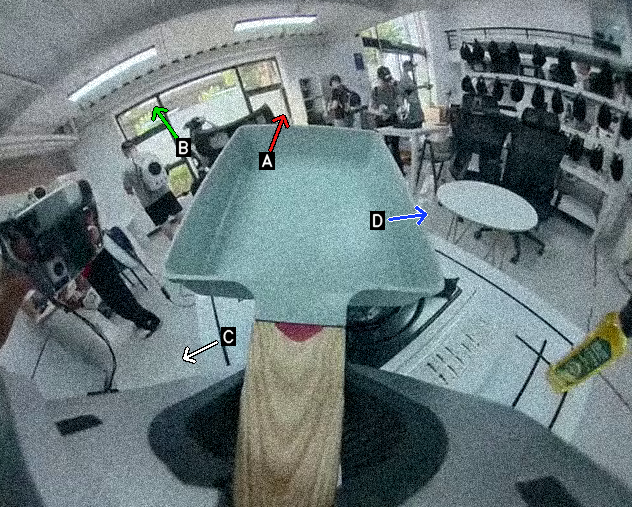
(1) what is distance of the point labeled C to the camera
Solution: about 115 cm
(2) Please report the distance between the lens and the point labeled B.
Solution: about 256 cm
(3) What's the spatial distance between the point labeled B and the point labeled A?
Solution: about 271 cm
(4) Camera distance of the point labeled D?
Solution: about 197 cm
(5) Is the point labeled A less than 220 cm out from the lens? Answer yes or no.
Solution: no
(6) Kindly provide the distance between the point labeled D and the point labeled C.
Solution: about 260 cm
